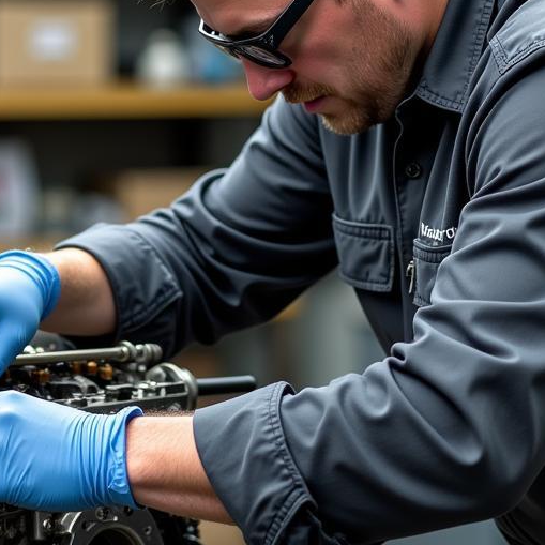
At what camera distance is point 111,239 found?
206 cm

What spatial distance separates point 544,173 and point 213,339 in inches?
31.1

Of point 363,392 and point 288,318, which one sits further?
point 288,318

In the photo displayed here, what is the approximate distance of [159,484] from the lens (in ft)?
4.84

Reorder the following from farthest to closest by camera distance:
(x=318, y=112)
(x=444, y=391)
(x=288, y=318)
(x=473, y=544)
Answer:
(x=288, y=318)
(x=473, y=544)
(x=318, y=112)
(x=444, y=391)

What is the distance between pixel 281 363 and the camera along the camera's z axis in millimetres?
5109

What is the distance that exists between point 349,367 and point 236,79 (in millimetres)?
1000

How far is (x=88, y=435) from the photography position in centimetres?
150

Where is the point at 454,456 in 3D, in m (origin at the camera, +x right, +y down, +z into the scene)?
(0.15, 0.15, 1.37)

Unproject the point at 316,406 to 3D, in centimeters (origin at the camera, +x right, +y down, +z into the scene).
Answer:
(4, 11, 143)

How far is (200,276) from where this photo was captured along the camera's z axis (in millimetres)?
2108

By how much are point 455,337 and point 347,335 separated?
3374mm

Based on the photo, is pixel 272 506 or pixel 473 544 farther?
pixel 473 544

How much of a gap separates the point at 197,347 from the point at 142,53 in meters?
1.02

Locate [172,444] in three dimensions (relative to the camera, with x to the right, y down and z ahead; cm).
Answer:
(-9, 15, 147)

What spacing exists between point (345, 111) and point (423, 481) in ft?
1.71

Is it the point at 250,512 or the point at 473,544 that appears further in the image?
the point at 473,544

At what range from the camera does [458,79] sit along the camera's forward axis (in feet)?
5.59

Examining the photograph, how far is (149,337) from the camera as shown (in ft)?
6.75

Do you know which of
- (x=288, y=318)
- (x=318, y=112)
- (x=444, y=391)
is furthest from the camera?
(x=288, y=318)

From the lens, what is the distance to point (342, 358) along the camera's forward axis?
4.85 metres

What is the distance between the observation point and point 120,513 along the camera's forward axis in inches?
65.2

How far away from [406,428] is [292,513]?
12 centimetres
